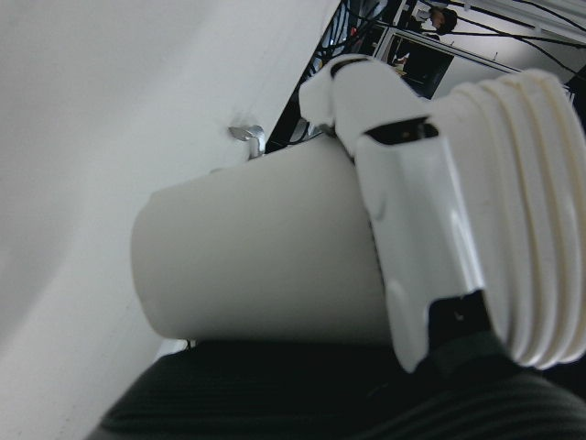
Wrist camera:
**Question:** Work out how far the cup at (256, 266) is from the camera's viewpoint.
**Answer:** roughly 0.111 meters

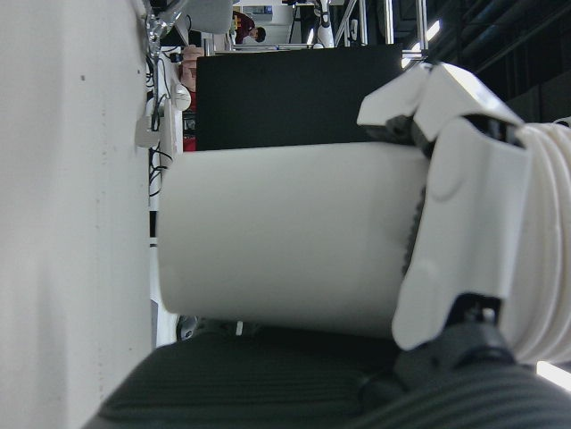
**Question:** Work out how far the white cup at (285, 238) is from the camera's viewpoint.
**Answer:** roughly 0.111 meters

